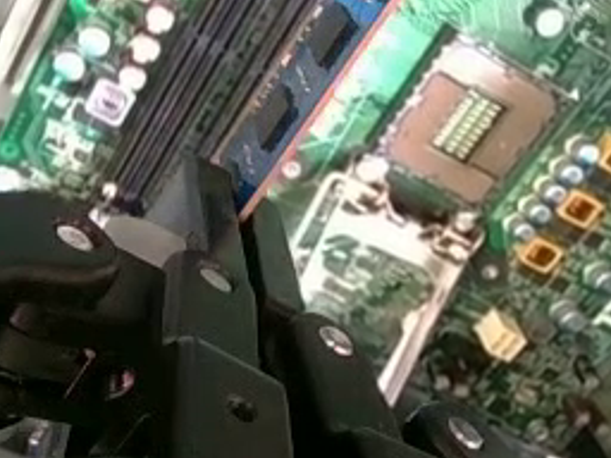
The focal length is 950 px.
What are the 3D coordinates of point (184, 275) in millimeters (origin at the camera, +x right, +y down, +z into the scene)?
(-15, 6, 119)

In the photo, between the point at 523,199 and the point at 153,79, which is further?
the point at 523,199

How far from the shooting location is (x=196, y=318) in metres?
0.11

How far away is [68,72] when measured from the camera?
0.25m

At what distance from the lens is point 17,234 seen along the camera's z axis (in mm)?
102

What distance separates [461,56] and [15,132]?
0.13 m

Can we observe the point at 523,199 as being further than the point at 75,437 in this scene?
Yes

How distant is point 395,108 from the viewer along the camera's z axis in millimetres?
279

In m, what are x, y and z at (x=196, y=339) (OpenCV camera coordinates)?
(-0.012, 0.012, 0.102)

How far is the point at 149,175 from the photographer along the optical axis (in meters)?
0.27

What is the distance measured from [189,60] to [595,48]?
115 mm

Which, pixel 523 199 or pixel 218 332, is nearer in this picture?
pixel 218 332

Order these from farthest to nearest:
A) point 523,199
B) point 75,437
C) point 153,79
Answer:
point 523,199, point 153,79, point 75,437

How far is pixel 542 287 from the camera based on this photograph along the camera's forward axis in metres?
0.32

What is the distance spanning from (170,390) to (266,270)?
5.0cm

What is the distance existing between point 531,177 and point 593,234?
3.1cm

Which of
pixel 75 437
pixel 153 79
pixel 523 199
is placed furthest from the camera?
pixel 523 199

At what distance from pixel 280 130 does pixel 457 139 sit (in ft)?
0.43

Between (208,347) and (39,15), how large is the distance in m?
0.19

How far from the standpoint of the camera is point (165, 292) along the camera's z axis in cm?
11.5

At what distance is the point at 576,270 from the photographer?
0.32 meters

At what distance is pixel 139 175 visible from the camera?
27.1 cm

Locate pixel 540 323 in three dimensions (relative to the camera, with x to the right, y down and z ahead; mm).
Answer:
(76, 31, 320)
